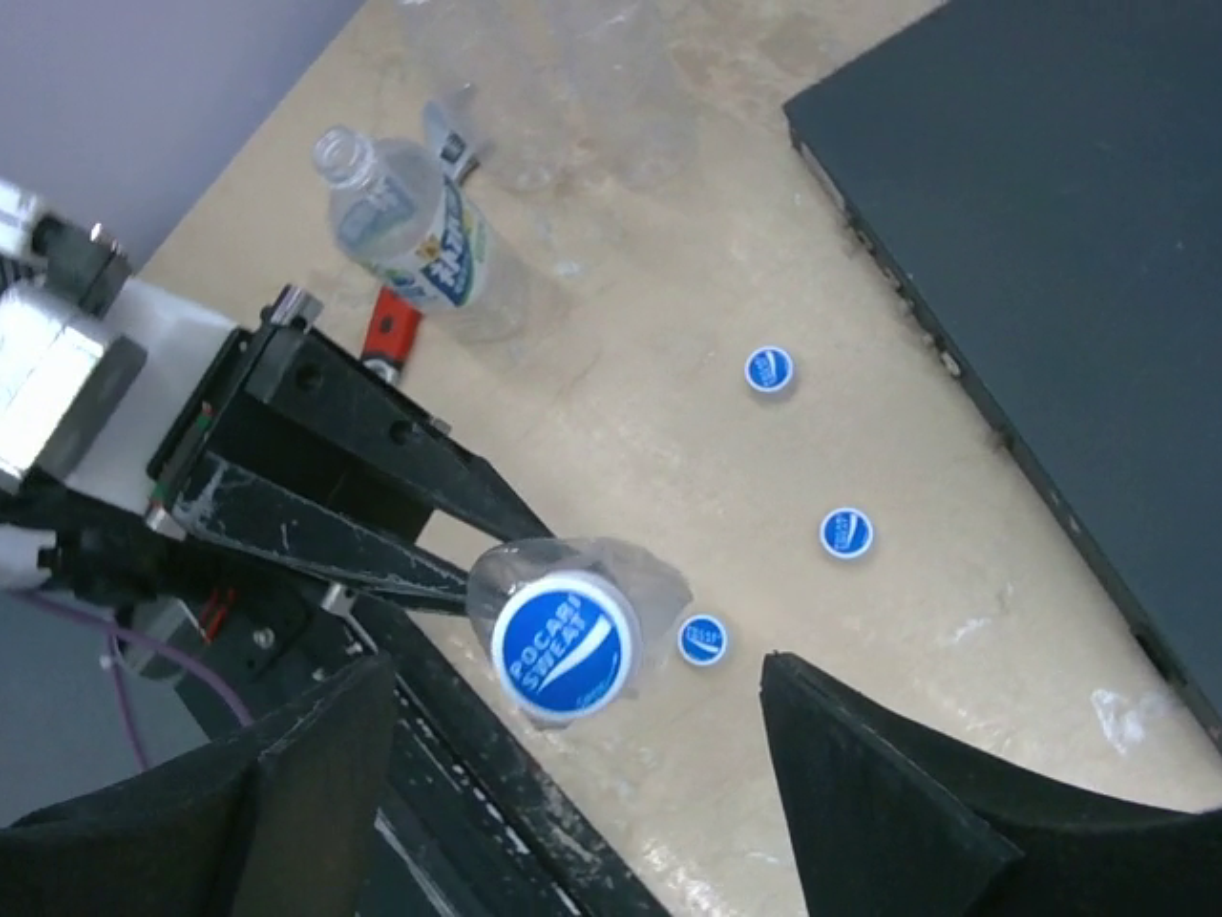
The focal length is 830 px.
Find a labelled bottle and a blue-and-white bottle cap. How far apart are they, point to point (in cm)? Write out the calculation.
Labelled bottle: pixel (411, 230), depth ≈ 45.2 cm
Blue-and-white bottle cap: pixel (568, 625), depth ≈ 16.7 cm
Difference across the image ≈ 18.7 cm
Depth difference = 45.2 − 16.7 = 28.5 cm
Distance = √(difference across the image² + depth difference²) = √(18.7² + 28.5²) = 34.1 cm
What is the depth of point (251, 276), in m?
0.676
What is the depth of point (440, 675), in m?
0.551
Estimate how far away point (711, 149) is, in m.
0.569
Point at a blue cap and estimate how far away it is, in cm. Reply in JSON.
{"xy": [703, 631], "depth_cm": 48.5}
